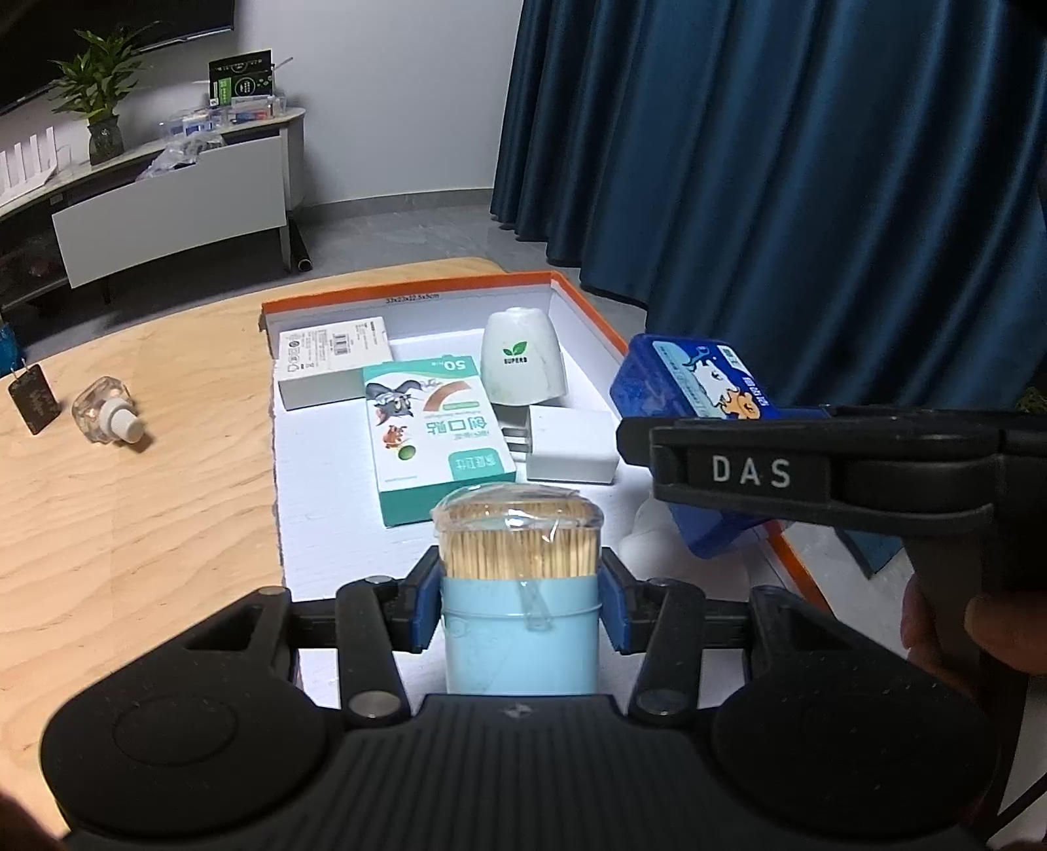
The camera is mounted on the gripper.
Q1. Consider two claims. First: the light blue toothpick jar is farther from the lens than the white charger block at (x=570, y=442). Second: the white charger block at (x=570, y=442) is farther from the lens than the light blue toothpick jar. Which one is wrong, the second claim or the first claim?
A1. the first claim

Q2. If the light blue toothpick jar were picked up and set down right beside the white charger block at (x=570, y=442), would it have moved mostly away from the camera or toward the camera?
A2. away from the camera

